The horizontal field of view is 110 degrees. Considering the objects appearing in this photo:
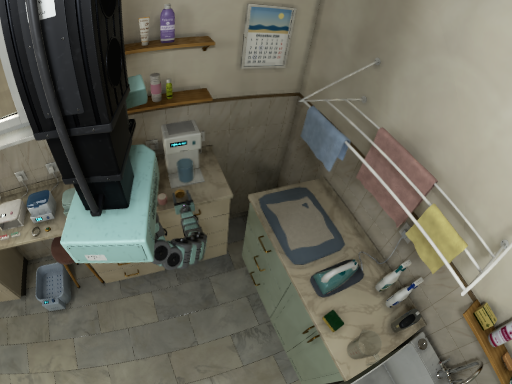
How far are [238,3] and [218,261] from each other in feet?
6.43

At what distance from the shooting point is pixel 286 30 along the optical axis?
1442mm

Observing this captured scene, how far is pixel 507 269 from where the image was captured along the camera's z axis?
0.69 metres

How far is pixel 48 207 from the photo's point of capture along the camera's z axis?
1.27 metres

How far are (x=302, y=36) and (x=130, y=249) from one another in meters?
1.62

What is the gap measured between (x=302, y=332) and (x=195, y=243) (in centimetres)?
85.5

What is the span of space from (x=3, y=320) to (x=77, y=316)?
854 millimetres

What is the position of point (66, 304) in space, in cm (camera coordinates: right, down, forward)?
(-160.1, 95.0, 171.3)

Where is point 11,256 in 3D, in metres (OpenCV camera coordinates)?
(-2.148, 0.567, 1.593)

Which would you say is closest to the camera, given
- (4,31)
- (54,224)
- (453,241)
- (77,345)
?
(4,31)

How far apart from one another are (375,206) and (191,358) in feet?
5.36

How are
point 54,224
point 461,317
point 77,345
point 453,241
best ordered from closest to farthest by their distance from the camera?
point 453,241, point 461,317, point 54,224, point 77,345

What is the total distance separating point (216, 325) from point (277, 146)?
1.52 metres

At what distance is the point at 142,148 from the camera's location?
673mm

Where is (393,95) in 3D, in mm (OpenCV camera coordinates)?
(664, -466, 1112)

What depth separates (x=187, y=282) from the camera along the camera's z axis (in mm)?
2074

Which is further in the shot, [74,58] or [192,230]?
[192,230]

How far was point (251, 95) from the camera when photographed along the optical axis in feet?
5.65

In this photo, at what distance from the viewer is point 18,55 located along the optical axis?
0.773 feet

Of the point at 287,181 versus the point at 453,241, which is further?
the point at 287,181

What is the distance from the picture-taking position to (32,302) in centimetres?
162.5

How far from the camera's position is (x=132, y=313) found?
180.5 centimetres

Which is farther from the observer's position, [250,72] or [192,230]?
[250,72]
